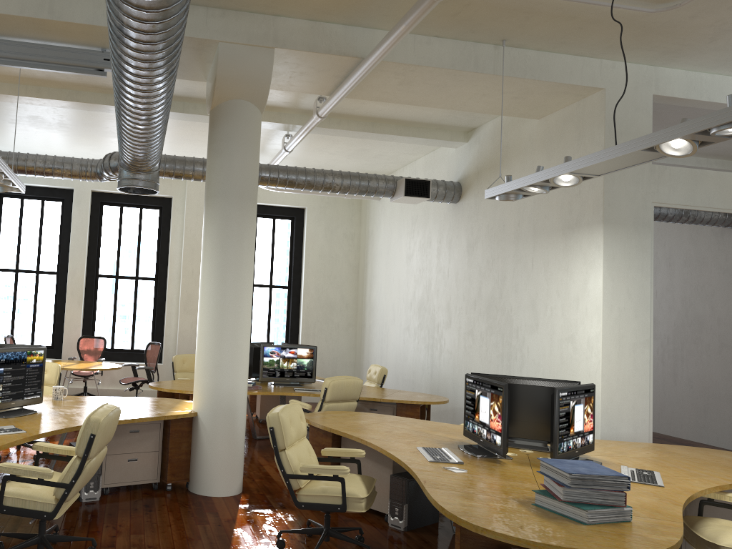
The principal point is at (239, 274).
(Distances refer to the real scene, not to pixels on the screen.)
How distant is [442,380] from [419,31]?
17.2 feet

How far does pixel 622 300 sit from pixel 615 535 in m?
4.04

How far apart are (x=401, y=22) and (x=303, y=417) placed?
3.22m

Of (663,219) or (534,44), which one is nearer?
(534,44)

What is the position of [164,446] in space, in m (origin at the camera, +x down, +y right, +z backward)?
(1.62, -0.71, -5.96)

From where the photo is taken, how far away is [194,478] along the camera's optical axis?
588 cm

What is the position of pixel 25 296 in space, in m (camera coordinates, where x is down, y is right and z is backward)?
(0.61, -5.97, -17.70)

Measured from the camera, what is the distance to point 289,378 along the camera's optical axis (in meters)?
8.70

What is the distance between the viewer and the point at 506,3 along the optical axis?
5.42m

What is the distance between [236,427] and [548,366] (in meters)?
3.62

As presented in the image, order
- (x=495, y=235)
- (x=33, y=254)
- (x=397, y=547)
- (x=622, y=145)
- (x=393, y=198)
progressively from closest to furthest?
(x=622, y=145)
(x=397, y=547)
(x=495, y=235)
(x=393, y=198)
(x=33, y=254)

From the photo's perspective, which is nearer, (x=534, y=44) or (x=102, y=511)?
(x=102, y=511)

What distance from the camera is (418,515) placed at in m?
5.21

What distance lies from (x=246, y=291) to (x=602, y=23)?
400 cm

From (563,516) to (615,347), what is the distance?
372 centimetres

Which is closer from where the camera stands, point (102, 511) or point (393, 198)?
point (102, 511)

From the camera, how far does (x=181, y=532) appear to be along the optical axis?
15.8 feet

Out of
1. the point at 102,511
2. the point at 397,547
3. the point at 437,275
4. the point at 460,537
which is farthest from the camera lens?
the point at 437,275

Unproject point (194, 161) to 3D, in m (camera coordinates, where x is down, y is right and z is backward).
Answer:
(-1.51, -0.60, -8.48)

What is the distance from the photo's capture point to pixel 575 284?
6631 millimetres

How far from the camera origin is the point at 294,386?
8577 mm

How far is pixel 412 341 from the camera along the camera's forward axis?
10375mm

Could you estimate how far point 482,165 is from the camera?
8601mm
